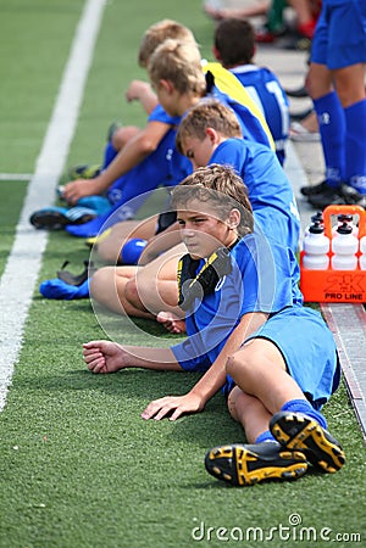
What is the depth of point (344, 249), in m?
10.578
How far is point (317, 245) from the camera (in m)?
10.578
